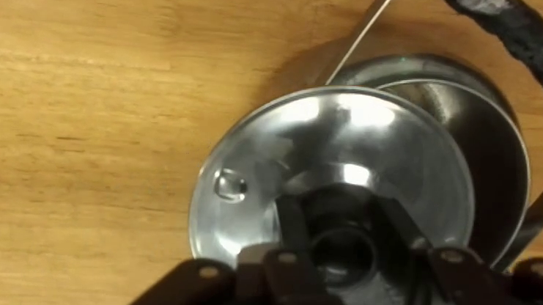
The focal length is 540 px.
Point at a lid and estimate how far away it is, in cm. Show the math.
Pixel: (332, 135)
Opposite edges: (197, 183), (464, 160)
Span in the image = √((464 - 197)² + (183 - 160)²) = 268 px
Real span ≈ 8.4 cm
Depth = focal length × real span / span in the image = 540 × 8.4 / 268 = 16.9 cm
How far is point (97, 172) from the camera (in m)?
0.26
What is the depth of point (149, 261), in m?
0.28
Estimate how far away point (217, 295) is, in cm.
11.3
